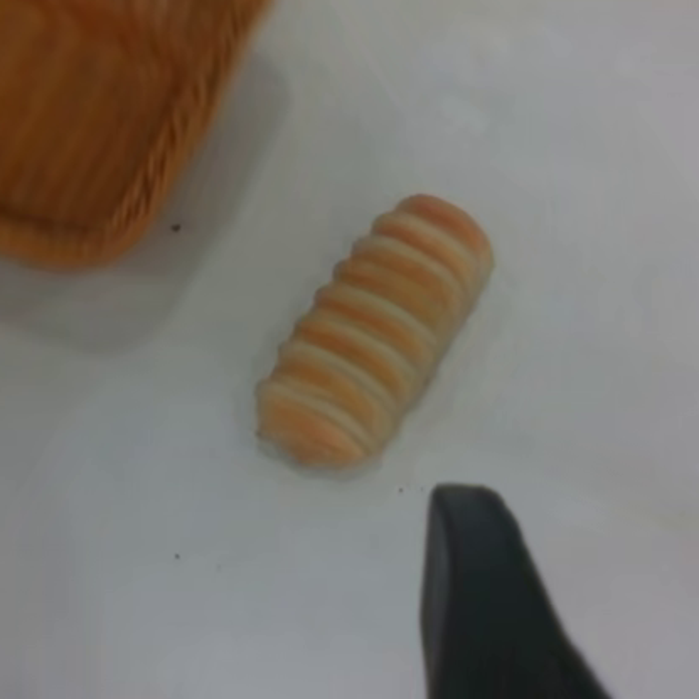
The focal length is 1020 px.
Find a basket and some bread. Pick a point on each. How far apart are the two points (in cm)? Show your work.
Basket: at (186, 145), depth ≈ 45.5 cm
Bread: at (374, 330), depth ≈ 45.1 cm
Offset across the image ≈ 11.7 cm
Depth offset = 45.5 - 45.1 = 0.4 cm
Straight-line distance = √(offset across the image² + depth offset²) = √(11.7² + 0.4²) = 11.7 cm
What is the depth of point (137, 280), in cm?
52.3
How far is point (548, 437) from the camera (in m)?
0.466
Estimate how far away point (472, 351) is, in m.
0.490
